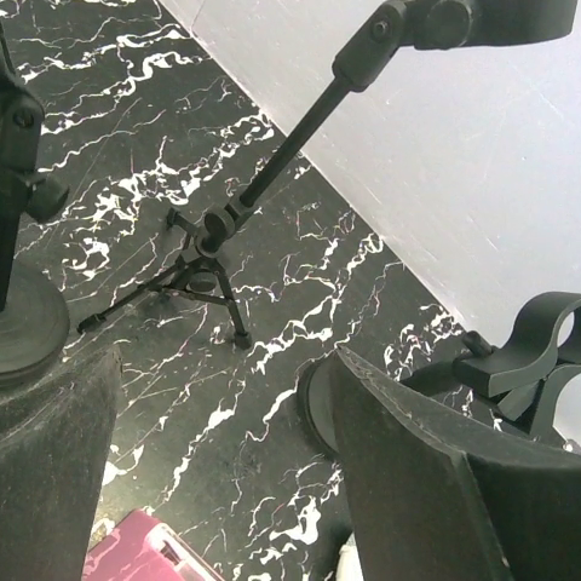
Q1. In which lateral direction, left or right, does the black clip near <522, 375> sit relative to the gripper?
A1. Right.

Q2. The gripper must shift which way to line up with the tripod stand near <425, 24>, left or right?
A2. Right.

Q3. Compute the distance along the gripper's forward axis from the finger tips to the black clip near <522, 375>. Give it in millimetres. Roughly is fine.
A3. 69 millimeters.

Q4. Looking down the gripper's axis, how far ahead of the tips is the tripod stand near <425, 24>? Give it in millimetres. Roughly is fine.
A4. 123 millimeters.

